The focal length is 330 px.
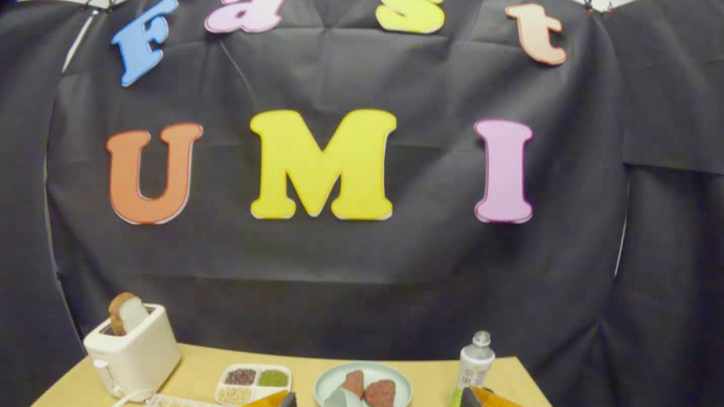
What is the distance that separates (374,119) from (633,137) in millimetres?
773

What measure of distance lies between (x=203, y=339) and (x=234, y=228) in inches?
15.34

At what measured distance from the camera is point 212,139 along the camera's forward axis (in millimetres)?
758

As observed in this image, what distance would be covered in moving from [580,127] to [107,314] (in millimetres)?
1566

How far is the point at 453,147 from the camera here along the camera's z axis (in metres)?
0.776

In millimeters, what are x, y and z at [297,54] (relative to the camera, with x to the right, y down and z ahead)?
(-166, -450, 751)

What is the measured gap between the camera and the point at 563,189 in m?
0.773

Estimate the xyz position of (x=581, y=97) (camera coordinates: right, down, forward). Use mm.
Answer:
(625, -405, 760)

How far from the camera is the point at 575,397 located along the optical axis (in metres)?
0.739

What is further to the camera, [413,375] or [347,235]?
[347,235]

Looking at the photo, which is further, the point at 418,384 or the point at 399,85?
the point at 399,85

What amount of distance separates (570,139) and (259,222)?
0.865 meters

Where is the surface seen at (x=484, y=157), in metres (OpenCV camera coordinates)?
(0.298, -0.142, 0.774)

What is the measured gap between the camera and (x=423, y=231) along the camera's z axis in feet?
2.564

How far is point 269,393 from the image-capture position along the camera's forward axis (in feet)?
1.703

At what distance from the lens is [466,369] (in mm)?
458

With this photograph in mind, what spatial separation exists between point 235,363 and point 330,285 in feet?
1.069

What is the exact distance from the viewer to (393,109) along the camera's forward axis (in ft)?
2.532

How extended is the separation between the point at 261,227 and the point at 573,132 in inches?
34.95

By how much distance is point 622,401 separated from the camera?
53.7cm

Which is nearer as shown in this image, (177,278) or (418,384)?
(418,384)
